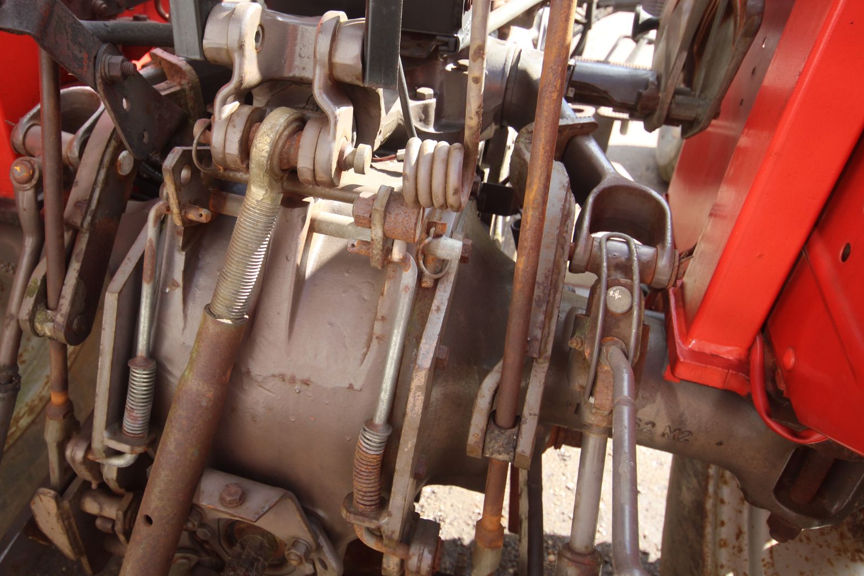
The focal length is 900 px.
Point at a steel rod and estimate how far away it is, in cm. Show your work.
Pixel: (397, 332)
Endpoints: (383, 424), (406, 245)
Span in pixels = √((406 - 383)² + (424 - 245)²) = 180 px
Physical span ≈ 17.0 cm
Distance from the camera = focal length × physical span / span in pixels = 900 × 17.0 / 180 = 85.0 cm
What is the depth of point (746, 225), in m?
0.757
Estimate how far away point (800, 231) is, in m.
0.745
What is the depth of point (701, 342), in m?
0.822
